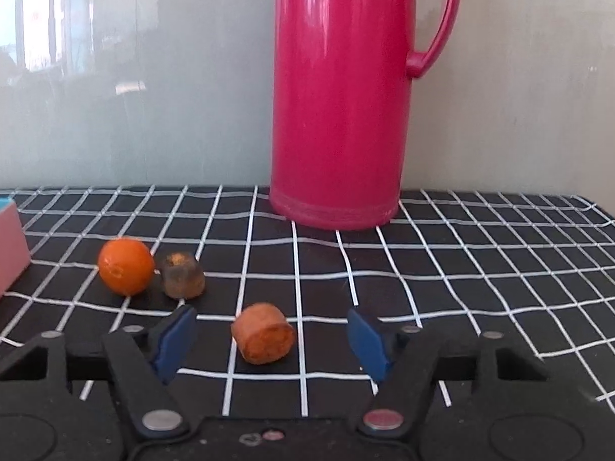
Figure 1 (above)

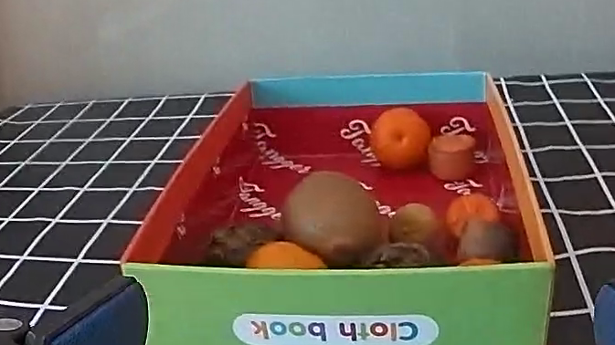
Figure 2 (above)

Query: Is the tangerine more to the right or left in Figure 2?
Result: Right.
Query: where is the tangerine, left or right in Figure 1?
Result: Left.
